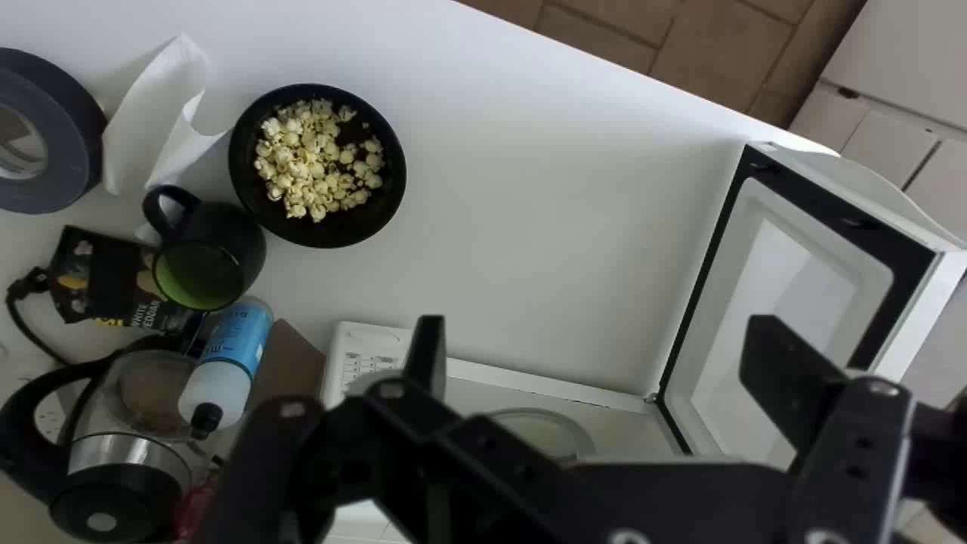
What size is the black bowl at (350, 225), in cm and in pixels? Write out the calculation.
True size ≈ 18.3 cm
Edge pixels: (229, 165), (405, 165)
Size in pixels = 405 - 229 = 176 px
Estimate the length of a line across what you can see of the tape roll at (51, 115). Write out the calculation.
True size ≈ 14.4 cm
Edge pixels: (53, 64), (53, 211)
Size in pixels = 211 - 64 = 147 px
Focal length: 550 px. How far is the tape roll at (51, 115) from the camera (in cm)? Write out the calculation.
Depth = focal length × true size / size in pixels = 550 × 14.4 / 147 = 53.9 cm
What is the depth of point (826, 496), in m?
0.08
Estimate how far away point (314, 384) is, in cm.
77.8
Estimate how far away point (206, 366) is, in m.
0.59
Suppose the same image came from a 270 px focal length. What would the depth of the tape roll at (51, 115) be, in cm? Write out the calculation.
Depth = focal length × true size / size in pixels = 270 × 14.4 / 147 = 26.4 cm
